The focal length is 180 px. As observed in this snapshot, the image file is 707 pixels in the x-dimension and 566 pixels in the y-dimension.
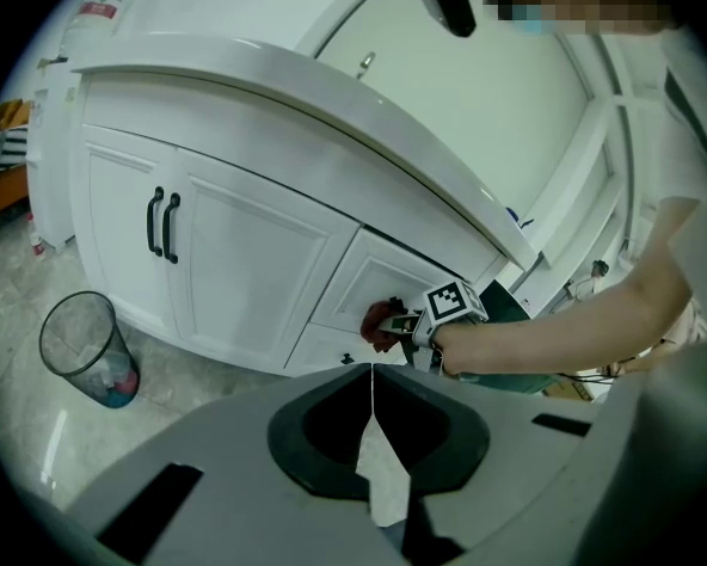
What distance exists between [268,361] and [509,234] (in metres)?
0.597

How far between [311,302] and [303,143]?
25.4 centimetres

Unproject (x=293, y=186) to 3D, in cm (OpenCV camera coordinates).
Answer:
(-8.0, -12.4, 21.3)

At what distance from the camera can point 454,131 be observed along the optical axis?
489mm

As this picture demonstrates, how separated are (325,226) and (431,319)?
210mm

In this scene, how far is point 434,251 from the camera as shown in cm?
29.3

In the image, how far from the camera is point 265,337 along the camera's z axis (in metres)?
0.378

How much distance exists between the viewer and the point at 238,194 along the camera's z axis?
207 millimetres

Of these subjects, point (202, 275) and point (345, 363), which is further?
point (345, 363)

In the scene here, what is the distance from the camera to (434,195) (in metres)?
0.235

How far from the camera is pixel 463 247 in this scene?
0.294m

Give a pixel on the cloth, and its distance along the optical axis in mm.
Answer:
(376, 320), 356 mm

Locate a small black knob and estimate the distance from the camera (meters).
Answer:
[346,357], 0.451 meters

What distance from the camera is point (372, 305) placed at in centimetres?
35.1

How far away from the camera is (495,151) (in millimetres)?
518

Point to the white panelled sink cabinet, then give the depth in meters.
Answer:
(240, 281), 0.288 meters

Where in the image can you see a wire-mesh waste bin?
(84, 352)

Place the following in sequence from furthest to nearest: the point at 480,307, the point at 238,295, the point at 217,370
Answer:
the point at 217,370 → the point at 238,295 → the point at 480,307

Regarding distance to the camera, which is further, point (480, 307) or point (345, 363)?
point (345, 363)

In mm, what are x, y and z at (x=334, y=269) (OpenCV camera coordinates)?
(-31, -23, 295)

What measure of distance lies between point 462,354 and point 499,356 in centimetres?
5.2
